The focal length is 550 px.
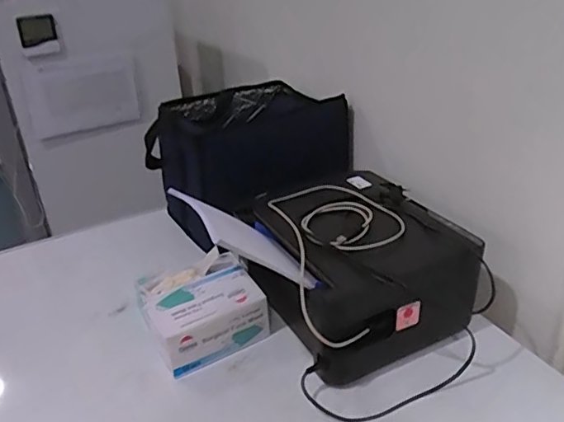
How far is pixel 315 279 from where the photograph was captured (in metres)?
0.81

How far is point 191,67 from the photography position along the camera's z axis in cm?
193.3

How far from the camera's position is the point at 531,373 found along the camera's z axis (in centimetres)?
83.5

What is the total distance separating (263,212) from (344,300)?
278 mm

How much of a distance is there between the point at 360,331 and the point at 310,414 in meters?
0.14

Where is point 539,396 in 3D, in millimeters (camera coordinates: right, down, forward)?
(375, 271, 794)

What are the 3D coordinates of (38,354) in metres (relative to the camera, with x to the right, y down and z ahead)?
(-0.501, 0.295, 1.124)

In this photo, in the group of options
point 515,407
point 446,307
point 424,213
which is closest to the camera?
point 515,407

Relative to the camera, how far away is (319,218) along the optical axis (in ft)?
3.12

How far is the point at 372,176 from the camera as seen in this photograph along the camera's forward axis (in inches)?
42.30

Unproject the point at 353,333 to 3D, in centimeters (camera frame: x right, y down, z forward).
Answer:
(10.4, 17.8, 79.1)

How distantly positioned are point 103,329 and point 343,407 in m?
0.48

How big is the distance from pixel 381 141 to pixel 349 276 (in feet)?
1.84

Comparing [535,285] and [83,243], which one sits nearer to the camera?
[535,285]

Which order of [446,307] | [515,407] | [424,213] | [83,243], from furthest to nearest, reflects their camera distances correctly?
1. [83,243]
2. [424,213]
3. [446,307]
4. [515,407]

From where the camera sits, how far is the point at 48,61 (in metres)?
1.03

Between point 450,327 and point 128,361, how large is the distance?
54.0 centimetres

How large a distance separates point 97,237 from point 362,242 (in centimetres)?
57.4

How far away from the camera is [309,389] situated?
31.76 inches

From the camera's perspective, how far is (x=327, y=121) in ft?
3.97

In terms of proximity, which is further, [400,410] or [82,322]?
[82,322]

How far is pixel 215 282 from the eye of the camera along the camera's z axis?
36.73 inches

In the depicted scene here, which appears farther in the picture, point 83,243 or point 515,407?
point 83,243
